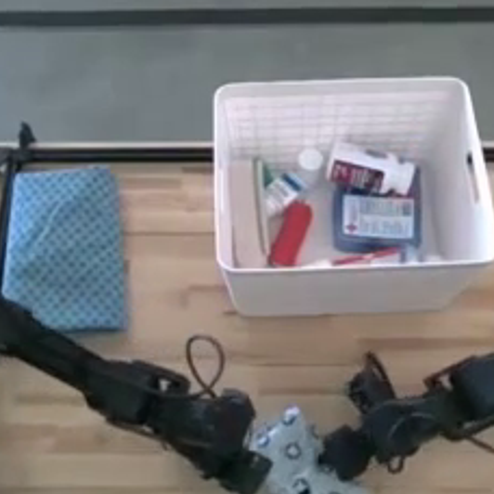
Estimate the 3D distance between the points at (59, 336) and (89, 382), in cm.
6.5
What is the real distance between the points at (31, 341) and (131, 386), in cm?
13.7
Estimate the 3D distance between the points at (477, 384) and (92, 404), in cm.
44.3
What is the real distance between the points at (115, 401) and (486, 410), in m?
0.421
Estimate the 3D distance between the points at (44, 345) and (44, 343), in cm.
0.2
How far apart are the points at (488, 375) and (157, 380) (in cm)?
38.3
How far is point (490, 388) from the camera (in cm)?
78.5
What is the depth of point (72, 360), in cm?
73.9
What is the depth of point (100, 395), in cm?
76.4
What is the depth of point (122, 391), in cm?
78.0
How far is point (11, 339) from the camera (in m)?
0.685
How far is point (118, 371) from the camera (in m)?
0.780
